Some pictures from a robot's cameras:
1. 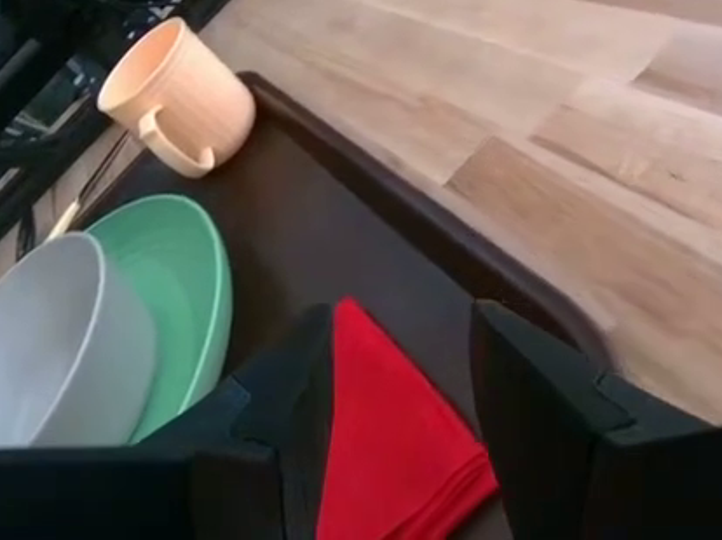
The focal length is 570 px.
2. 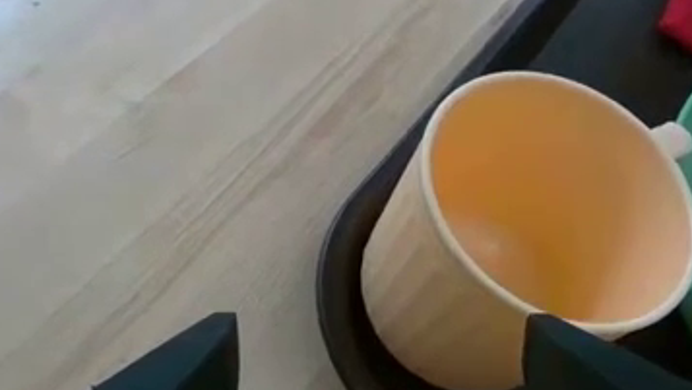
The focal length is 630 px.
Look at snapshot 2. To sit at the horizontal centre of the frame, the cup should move left.
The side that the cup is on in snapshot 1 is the left.
